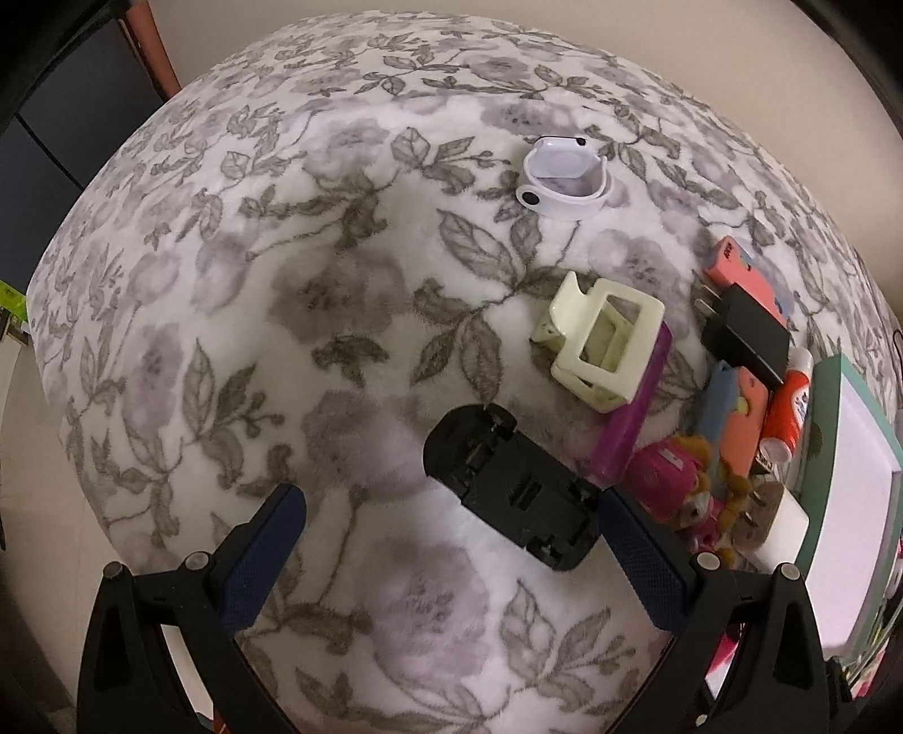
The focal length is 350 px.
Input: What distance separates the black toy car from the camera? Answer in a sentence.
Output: The z-distance from the camera to the black toy car is 4.7 inches.
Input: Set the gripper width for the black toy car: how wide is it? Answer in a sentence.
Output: The black toy car is roughly 1.3 inches across.
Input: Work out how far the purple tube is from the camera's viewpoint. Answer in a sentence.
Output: The purple tube lies at roughly 5.4 inches from the camera.
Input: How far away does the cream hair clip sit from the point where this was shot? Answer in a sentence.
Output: From where the picture was taken, the cream hair clip is about 6.1 inches away.
